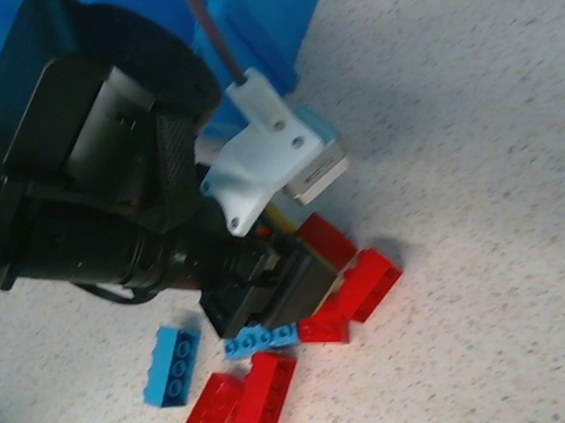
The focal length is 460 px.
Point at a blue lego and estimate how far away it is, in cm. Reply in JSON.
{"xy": [171, 374], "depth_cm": 37.4}
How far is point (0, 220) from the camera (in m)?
0.17
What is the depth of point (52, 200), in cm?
18.5
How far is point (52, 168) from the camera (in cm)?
16.5
